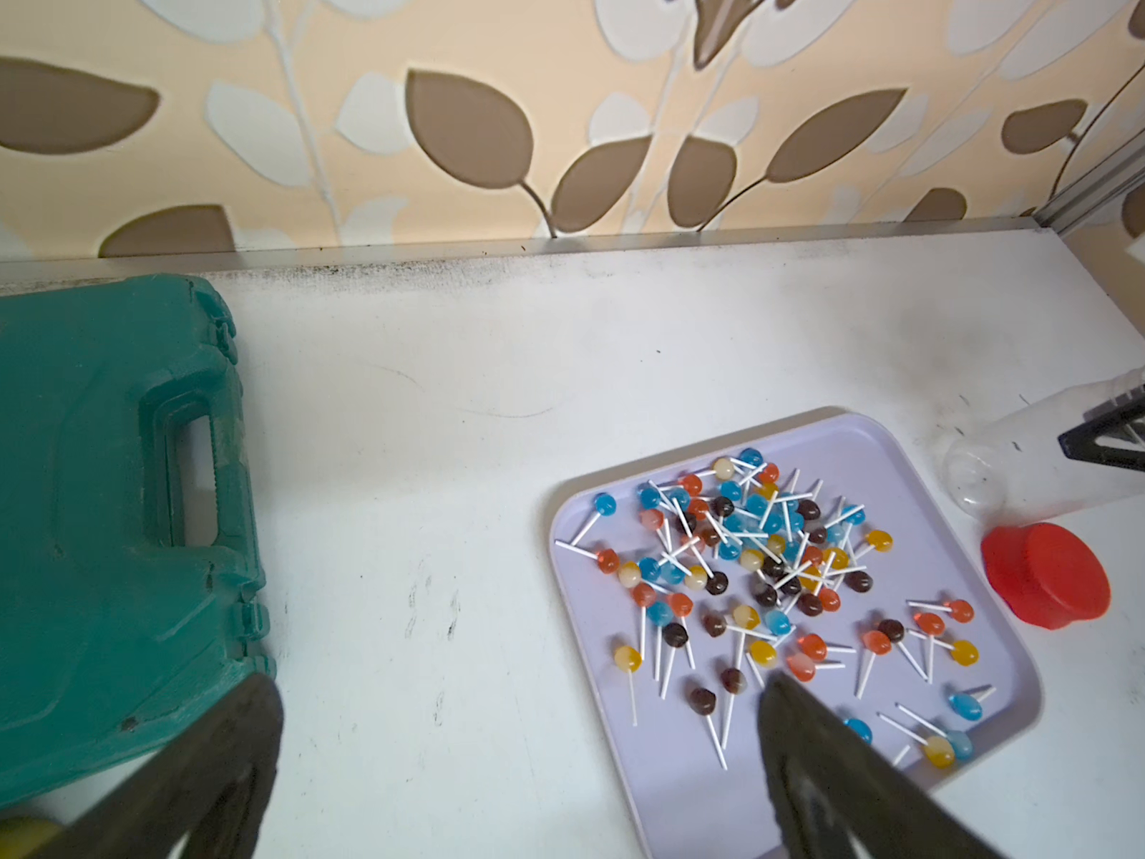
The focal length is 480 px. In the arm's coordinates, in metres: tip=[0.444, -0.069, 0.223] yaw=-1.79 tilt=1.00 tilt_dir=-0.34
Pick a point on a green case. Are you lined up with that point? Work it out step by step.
Green case: pixel (44, 636)
Spot straight below the gripper: (455, 714)
Error right in the image ≈ -0.187 m
Error up in the image ≈ 0.028 m
Image right, in the arm's axes = (cos(yaw), sin(yaw)) = (cos(-1.79), sin(-1.79)) = (-0.217, -0.976)
Image up, in the arm's axes = (-sin(yaw), cos(yaw)) = (0.976, -0.217)
Move = error right × image right + error up × image up = -0.187 × (-0.217, -0.976) + 0.028 × (0.976, -0.217) = (0.068, 0.176) m
New position = tip + move = (0.444, -0.069) + (0.068, 0.176) = (0.512, 0.107) m
Length of the move = √(0.068² + 0.176²) = 0.189 m
Lined up (within 0.02 m)? 0.189 ≥ 0.02, so no
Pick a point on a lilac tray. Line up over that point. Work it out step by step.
Lilac tray: pixel (702, 809)
Spot straight below the gripper: (455, 714)
Error right in the image ≈ 0.143 m
Error up in the image ≈ -0.045 m
Image right, in the arm's axes = (cos(yaw), sin(yaw)) = (cos(-1.79), sin(-1.79)) = (-0.217, -0.976)
Image up, in the arm's axes = (-sin(yaw), cos(yaw)) = (0.976, -0.217)
Move = error right × image right + error up × image up = 0.143 × (-0.217, -0.976) + (-0.045) × (0.976, -0.217) = (-0.075, -0.130) m
New position = tip + move = (0.444, -0.069) + (-0.075, -0.130) = (0.369, -0.199) m
Length of the move = √((-0.075)² + (-0.130)²) = 0.150 m
Lined up before moving (within 0.02 m)? 0.150 ≥ 0.02, so no
